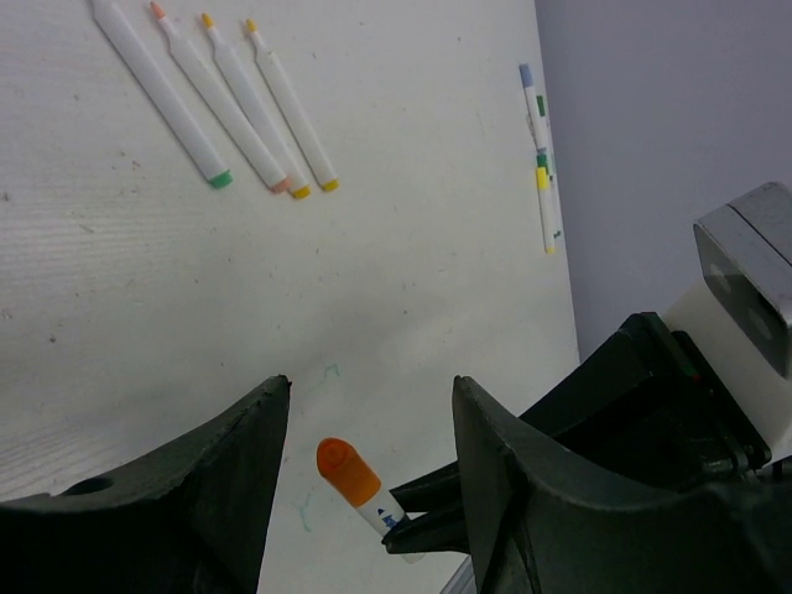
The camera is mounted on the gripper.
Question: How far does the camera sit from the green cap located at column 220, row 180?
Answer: From the look of it, the green cap located at column 220, row 180 is 25.8 centimetres from the camera.

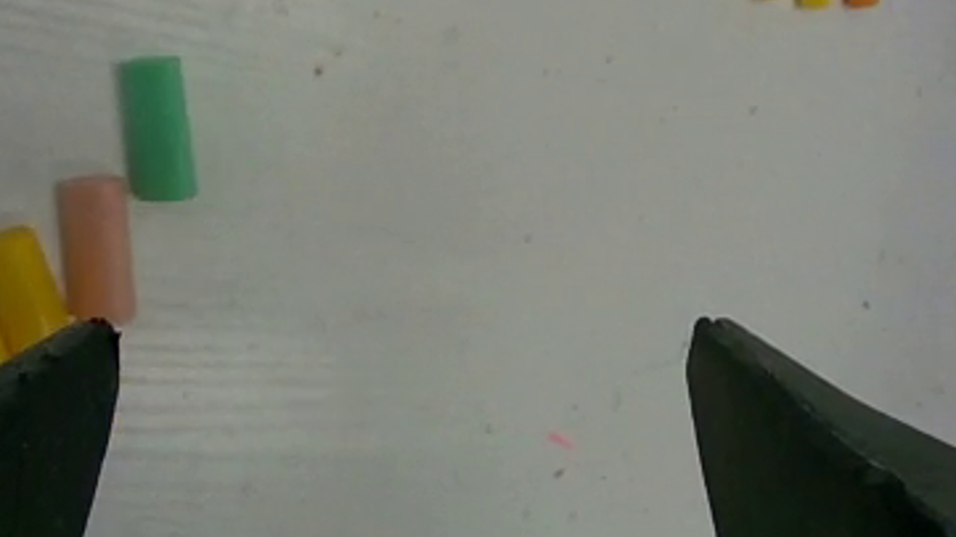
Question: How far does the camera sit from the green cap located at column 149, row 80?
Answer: From the look of it, the green cap located at column 149, row 80 is 21.4 centimetres from the camera.

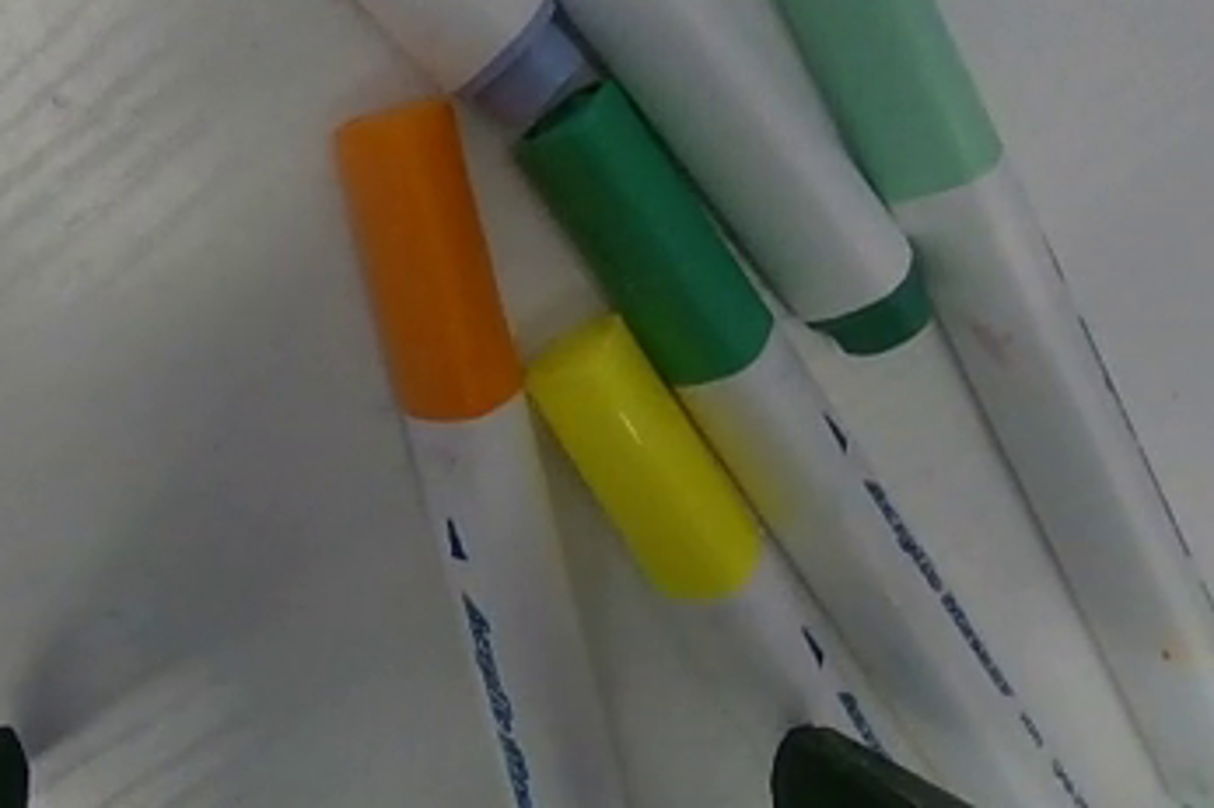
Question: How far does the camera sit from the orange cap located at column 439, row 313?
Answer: From the look of it, the orange cap located at column 439, row 313 is 13.2 centimetres from the camera.

